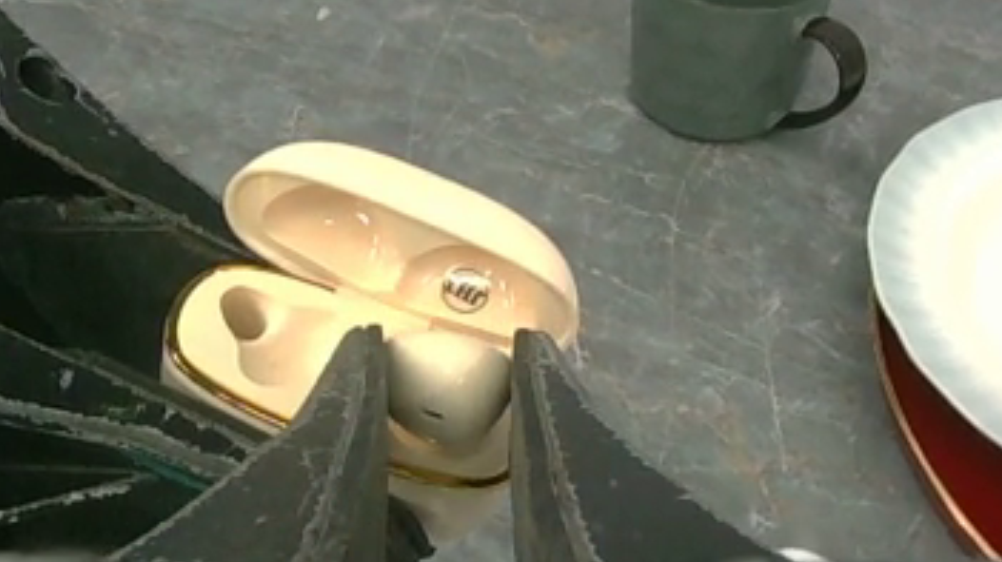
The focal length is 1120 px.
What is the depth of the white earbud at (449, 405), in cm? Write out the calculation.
Actual size ≈ 1.6 cm
Opposite edges: (449, 332), (449, 452)
Size in pixels = 452 − 332 = 120 px
Depth = focal length × actual size ÷ size in pixels = 1120 × 1.6 ÷ 120 = 14.9 cm
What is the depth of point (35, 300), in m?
0.19
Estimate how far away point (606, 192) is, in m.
0.52
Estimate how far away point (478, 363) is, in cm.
15.1
